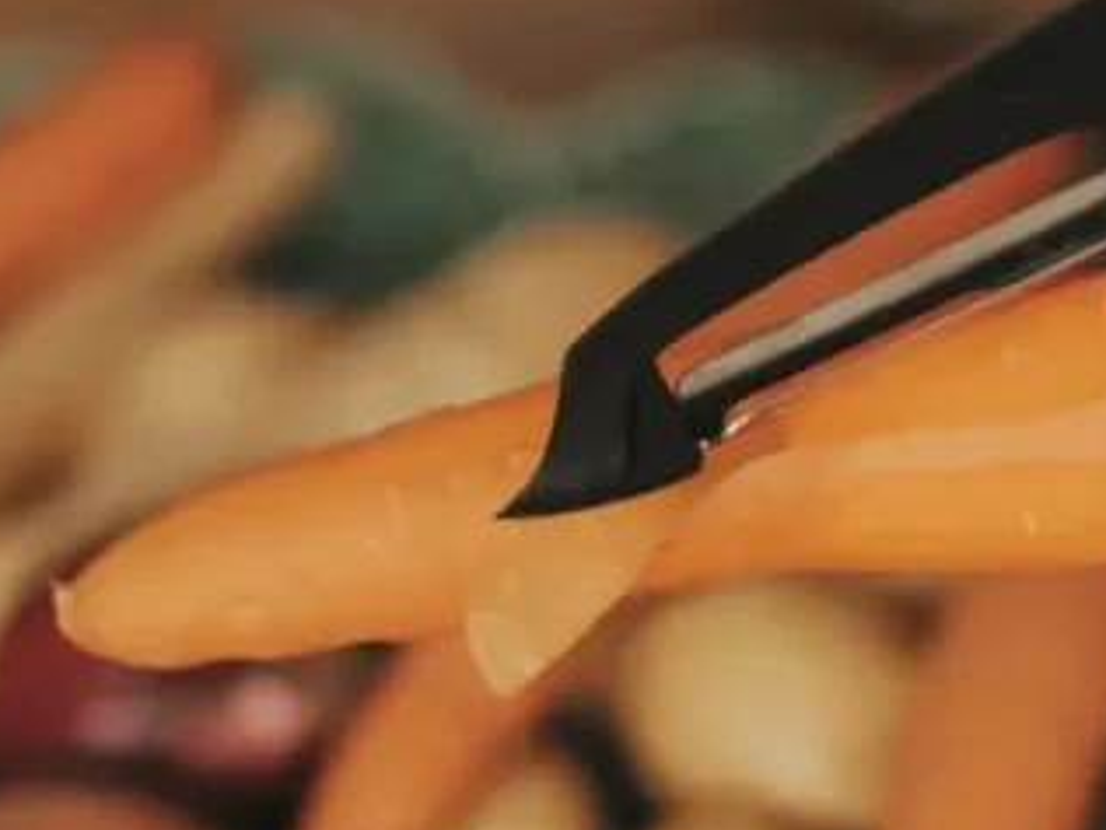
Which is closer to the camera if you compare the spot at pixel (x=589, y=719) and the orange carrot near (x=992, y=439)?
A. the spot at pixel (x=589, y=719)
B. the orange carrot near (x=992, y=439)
B

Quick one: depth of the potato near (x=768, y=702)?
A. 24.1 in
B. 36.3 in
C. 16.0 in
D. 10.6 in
A

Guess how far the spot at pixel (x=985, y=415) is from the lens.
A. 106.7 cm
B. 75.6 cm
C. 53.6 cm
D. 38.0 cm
C

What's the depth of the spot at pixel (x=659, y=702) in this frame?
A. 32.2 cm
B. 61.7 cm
B

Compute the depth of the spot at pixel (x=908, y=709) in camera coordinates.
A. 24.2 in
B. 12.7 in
A

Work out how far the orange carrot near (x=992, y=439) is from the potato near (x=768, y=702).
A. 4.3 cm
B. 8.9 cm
B

